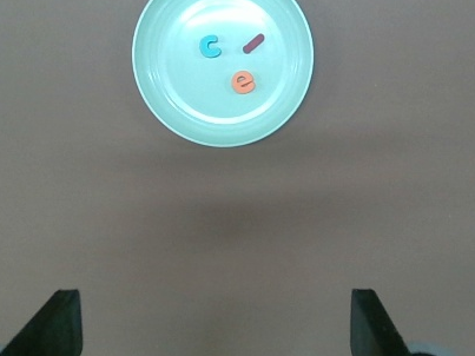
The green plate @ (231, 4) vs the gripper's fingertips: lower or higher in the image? higher
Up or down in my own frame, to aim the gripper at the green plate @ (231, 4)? up
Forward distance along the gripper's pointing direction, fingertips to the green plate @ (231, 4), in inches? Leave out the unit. 14
